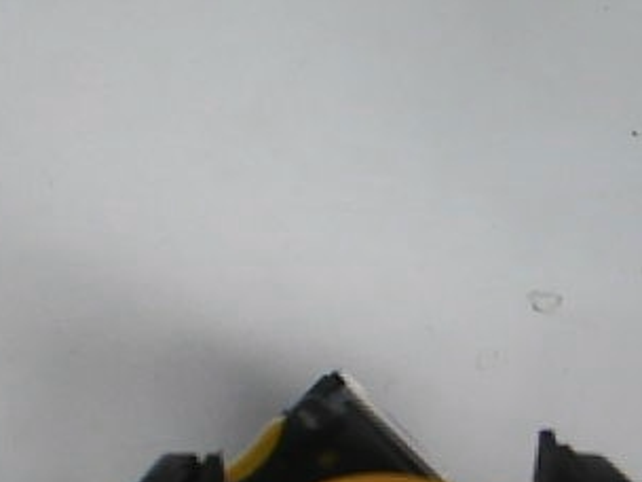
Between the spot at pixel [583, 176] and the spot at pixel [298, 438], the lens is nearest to the spot at pixel [298, 438].
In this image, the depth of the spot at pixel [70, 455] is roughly 26.4 cm.
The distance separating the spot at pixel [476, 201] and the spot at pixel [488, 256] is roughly 1.5 cm.
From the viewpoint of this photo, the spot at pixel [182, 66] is 28.1 cm away.
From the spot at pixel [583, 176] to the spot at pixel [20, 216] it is 15.1 cm.
